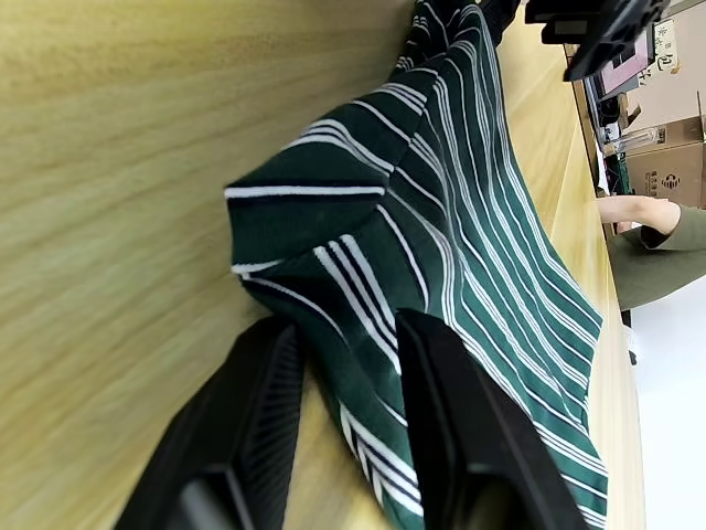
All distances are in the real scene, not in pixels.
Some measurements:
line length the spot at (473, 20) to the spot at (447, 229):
118 millimetres.
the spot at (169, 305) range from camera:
76 millimetres.
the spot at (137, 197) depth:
74 millimetres.
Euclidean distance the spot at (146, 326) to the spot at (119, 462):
26 millimetres.
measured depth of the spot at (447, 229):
149 millimetres.
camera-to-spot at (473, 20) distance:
174 millimetres.
